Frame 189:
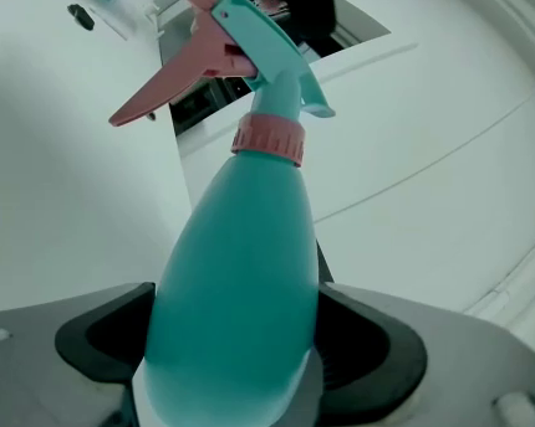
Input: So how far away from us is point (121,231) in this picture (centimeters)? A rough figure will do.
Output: 25 cm
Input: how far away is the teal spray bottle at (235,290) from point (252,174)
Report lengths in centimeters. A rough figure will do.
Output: 5 cm
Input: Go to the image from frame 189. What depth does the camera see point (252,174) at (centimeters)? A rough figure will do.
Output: 9 cm
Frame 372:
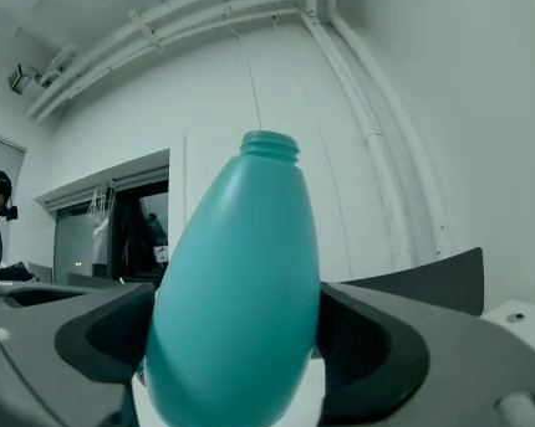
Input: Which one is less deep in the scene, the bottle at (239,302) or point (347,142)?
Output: The bottle at (239,302)
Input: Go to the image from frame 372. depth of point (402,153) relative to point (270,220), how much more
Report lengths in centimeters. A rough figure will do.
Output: 75 cm
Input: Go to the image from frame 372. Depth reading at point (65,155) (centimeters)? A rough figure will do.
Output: 107 cm
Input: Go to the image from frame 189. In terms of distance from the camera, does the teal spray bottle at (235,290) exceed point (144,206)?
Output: No
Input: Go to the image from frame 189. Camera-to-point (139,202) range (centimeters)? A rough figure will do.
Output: 31 cm
